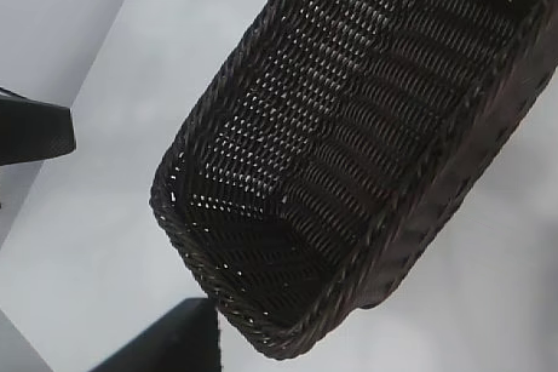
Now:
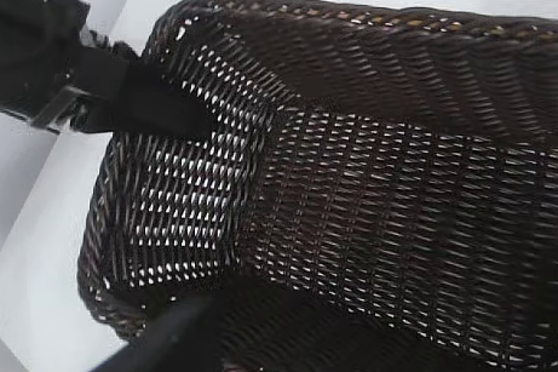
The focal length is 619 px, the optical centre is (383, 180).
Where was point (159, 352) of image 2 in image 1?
on the gripper
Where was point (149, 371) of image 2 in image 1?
on the gripper
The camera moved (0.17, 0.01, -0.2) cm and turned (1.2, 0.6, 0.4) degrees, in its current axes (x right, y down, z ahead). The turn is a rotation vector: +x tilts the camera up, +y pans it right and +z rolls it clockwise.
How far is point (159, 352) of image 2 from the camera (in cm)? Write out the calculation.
In image 1: it moves with the camera, so can't triangulate
Depth ≈ 9.5 cm
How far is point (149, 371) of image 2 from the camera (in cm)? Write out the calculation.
In image 1: it moves with the camera, so can't triangulate
Depth ≈ 9.0 cm
